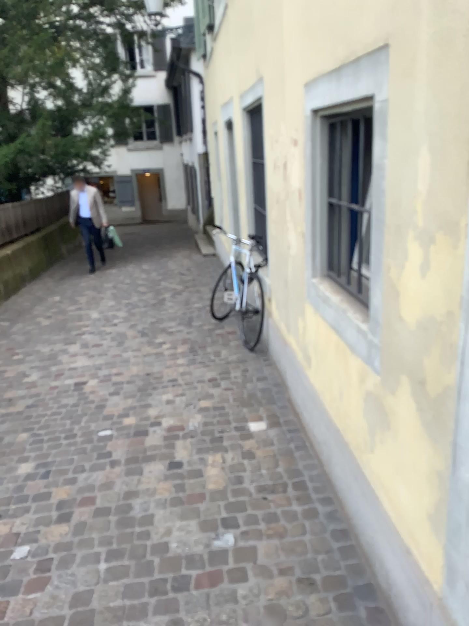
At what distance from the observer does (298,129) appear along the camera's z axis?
2844 millimetres

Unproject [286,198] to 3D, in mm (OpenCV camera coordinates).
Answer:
(366, -755, 3562)

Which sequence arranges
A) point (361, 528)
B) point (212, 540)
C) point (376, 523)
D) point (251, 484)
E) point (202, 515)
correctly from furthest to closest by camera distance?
1. point (251, 484)
2. point (202, 515)
3. point (212, 540)
4. point (361, 528)
5. point (376, 523)

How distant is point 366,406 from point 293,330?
60.7 inches

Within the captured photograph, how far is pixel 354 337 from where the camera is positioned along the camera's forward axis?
6.59 feet

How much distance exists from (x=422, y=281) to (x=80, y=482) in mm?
2115

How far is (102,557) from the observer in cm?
212

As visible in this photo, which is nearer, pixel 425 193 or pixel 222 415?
pixel 425 193

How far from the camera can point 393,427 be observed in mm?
1648

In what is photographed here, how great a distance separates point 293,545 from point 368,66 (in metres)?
1.84

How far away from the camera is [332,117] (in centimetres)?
220

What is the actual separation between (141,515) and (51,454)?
906 millimetres

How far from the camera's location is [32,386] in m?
4.12

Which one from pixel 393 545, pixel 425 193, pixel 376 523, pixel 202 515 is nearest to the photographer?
pixel 425 193

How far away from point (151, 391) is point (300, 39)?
8.22 ft

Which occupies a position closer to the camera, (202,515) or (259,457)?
(202,515)

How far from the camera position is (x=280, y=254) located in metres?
3.75

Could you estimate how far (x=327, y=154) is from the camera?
7.56ft

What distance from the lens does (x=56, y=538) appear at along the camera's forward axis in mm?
2266

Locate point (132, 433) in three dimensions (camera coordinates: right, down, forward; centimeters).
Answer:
(-63, 79, 317)

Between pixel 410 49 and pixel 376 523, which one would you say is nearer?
pixel 410 49

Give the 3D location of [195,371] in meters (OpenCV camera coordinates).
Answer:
(-0.30, 0.52, 4.06)

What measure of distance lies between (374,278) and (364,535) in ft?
3.44
